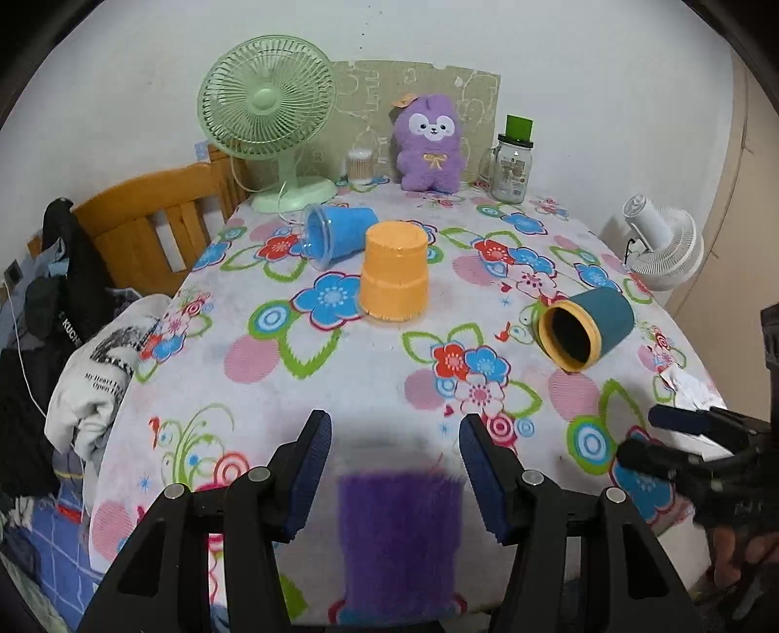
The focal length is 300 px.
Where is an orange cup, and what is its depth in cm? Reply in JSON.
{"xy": [394, 277], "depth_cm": 24.4}
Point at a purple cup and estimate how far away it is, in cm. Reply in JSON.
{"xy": [399, 541], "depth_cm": 15.2}
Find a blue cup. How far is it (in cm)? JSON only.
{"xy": [336, 233], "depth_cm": 31.0}
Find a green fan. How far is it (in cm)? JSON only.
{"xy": [268, 107], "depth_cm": 30.2}
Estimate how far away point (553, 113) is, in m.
0.49
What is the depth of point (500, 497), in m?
0.07
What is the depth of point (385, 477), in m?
0.18
